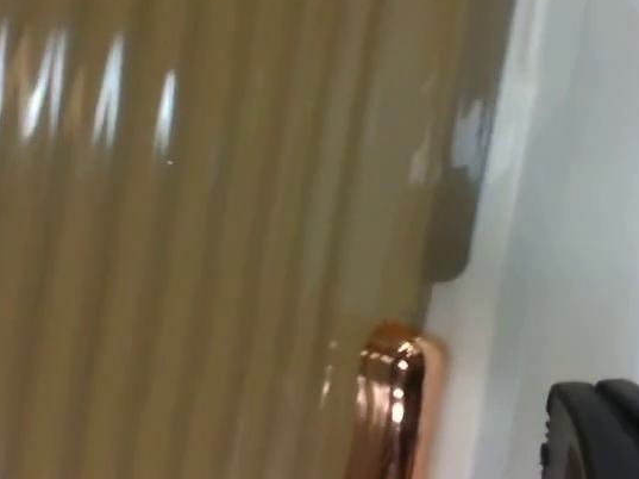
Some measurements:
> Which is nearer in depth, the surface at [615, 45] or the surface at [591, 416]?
The surface at [591, 416]
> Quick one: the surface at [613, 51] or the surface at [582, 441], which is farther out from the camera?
The surface at [613, 51]
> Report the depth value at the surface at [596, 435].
Approx. 9.8 cm
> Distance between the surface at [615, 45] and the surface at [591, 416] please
Approx. 18.2 cm
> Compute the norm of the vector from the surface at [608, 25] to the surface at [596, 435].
Approx. 19.0 cm
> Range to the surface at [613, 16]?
Approx. 25.1 cm
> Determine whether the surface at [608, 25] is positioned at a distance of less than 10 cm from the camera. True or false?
False
